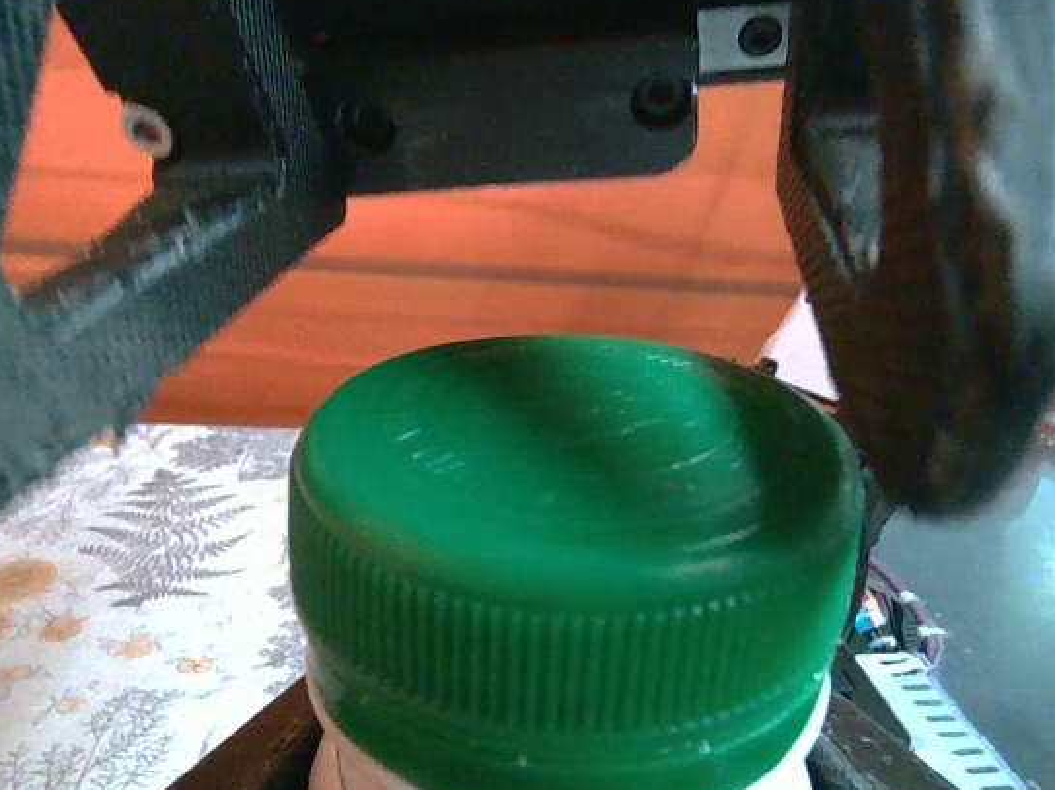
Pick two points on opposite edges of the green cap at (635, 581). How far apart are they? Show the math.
Real span ≈ 4.6 cm
Edge pixels: (292, 581), (851, 581)
Apparent span = 851 - 292 = 559 px
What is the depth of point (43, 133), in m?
0.542
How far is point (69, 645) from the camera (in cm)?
37.8
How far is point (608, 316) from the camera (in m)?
0.678
